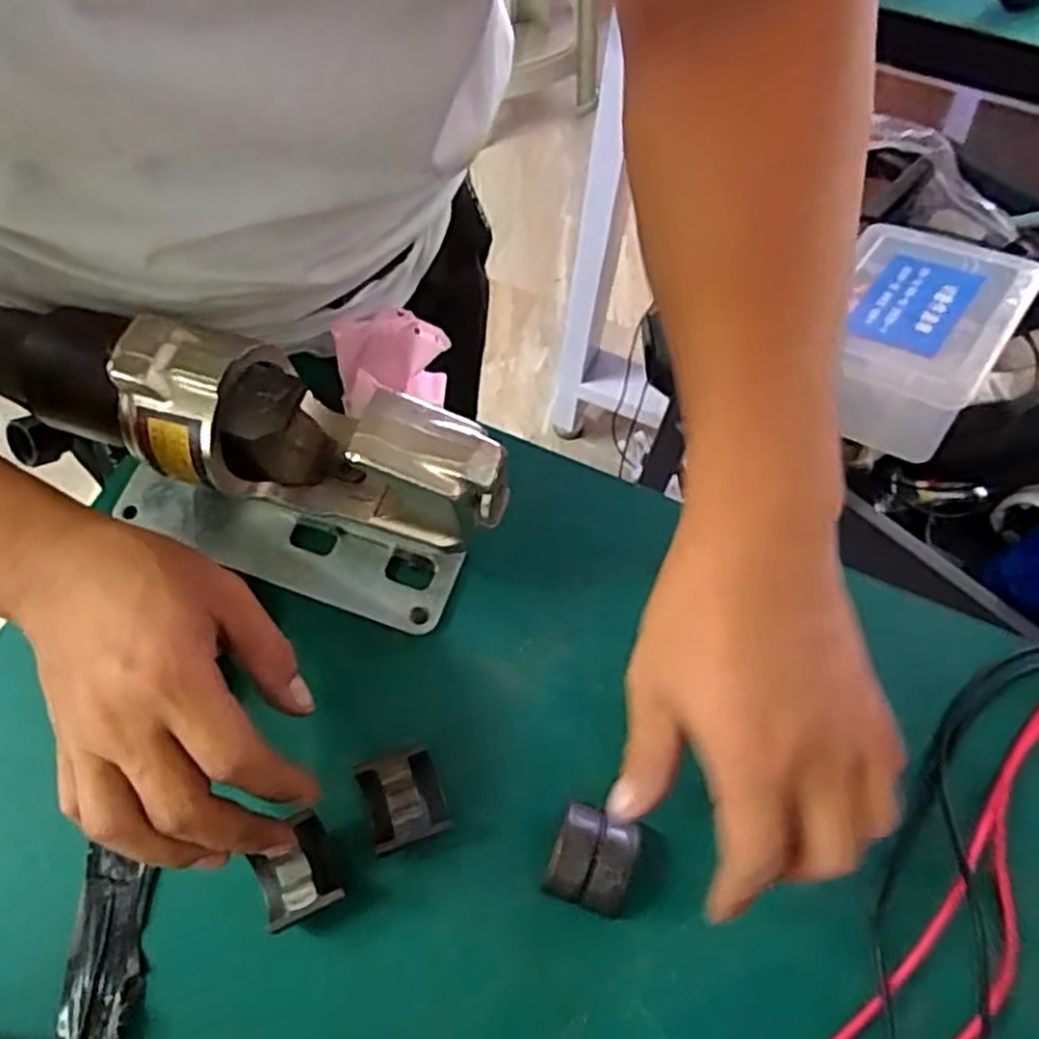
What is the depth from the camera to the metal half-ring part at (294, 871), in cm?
33.1
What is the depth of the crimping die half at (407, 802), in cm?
34.2
